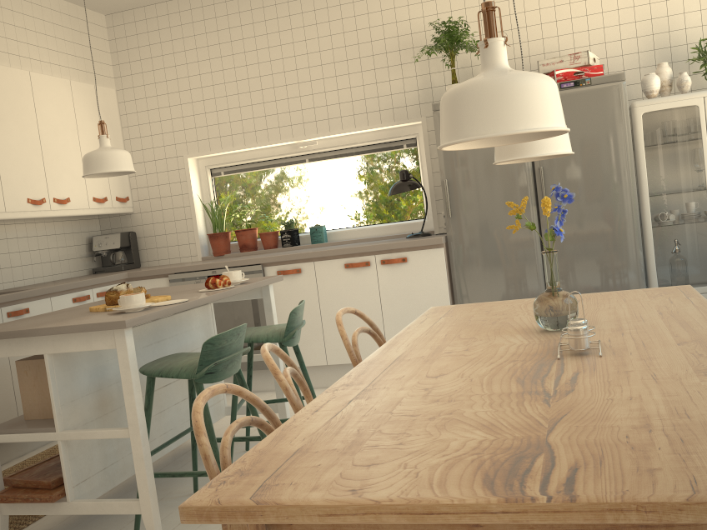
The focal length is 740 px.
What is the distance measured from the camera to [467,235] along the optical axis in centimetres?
459

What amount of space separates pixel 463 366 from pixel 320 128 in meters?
3.90

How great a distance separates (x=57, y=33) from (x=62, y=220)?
1329 millimetres

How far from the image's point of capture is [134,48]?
572 centimetres

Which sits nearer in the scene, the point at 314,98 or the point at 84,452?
the point at 84,452

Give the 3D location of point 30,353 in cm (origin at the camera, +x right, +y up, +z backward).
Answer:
(-120, -33, -279)

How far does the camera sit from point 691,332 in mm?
1705

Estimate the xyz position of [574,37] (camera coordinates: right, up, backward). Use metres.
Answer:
(1.44, 1.48, -4.77)

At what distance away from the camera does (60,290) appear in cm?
459

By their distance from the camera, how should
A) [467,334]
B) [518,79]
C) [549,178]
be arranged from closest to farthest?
[518,79], [467,334], [549,178]

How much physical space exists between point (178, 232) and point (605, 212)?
126 inches

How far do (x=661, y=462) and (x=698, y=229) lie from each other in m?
3.70

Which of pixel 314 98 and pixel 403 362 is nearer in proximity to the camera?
pixel 403 362

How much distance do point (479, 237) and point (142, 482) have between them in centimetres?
261

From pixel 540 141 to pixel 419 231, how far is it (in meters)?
3.35

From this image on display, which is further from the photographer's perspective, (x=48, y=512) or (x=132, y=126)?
(x=132, y=126)

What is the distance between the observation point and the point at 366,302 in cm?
479

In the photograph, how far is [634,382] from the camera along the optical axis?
134cm

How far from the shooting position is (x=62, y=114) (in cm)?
516

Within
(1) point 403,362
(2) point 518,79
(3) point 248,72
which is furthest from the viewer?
(3) point 248,72

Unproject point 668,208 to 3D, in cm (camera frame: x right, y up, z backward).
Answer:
(184, 33, -429)

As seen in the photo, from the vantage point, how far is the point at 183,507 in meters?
1.02

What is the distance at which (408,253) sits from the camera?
4671 mm
